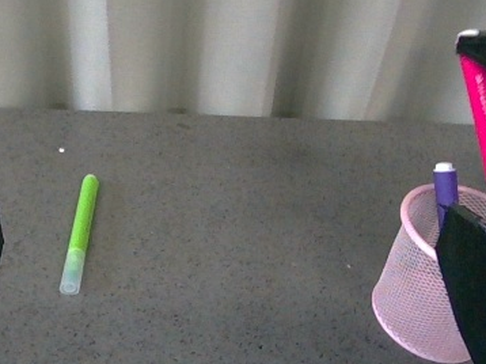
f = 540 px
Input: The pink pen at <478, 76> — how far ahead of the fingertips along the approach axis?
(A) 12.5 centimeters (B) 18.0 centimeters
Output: B
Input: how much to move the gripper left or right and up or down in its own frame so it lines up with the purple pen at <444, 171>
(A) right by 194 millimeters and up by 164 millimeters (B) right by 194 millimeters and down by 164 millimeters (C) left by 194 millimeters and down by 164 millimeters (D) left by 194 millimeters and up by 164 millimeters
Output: B
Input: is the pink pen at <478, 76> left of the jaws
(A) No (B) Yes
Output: A
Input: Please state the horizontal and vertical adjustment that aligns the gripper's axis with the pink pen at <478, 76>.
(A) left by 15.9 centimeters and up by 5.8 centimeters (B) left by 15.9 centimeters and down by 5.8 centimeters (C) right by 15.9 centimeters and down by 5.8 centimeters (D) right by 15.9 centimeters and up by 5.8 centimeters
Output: C
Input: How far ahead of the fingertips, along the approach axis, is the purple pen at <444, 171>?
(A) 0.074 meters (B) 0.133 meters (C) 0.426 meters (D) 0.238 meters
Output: D
